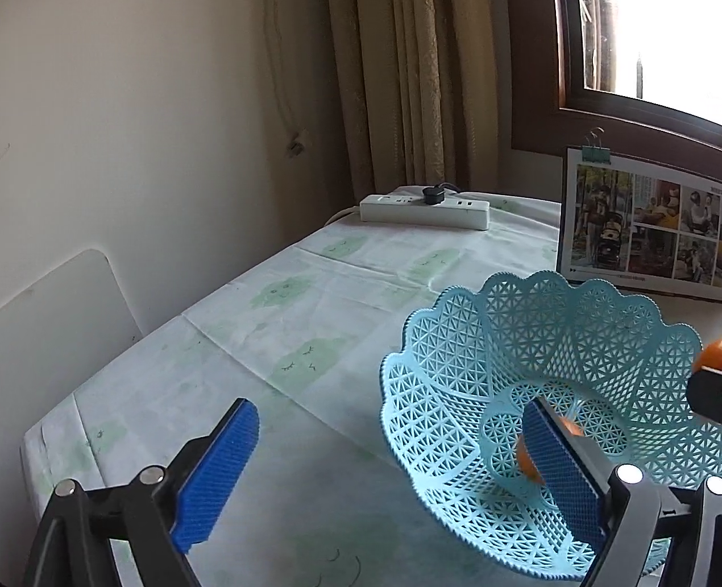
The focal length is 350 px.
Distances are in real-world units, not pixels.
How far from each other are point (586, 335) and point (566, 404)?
0.06 metres

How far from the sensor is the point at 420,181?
760 millimetres

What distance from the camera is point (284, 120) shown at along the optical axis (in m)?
0.71

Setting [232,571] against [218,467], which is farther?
[232,571]

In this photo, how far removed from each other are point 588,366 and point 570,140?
660 mm

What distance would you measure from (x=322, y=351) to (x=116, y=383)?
208 mm

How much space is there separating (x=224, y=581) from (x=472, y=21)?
0.88 m

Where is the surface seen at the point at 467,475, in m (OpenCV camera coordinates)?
(0.055, 0.097, 0.161)

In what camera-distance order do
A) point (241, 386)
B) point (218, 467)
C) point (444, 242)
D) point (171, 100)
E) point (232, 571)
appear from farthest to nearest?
1. point (171, 100)
2. point (444, 242)
3. point (241, 386)
4. point (232, 571)
5. point (218, 467)

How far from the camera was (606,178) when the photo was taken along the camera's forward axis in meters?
0.28

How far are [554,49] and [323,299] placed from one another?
0.74 m

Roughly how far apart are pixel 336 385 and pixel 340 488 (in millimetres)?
82

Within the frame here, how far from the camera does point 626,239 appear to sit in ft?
0.94

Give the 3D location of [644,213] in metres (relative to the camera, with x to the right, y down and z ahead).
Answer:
(0.296, -0.089, 0.272)

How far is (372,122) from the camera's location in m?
0.75

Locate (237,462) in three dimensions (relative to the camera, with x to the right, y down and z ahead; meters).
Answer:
(-0.039, 0.051, 0.093)

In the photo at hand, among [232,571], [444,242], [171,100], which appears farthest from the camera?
[171,100]

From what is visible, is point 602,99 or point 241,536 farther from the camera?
point 602,99

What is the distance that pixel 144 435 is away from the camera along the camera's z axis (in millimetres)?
216

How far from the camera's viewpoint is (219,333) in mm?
316

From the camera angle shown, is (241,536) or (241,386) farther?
(241,386)

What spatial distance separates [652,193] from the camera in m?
0.26

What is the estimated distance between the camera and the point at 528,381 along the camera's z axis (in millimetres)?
220
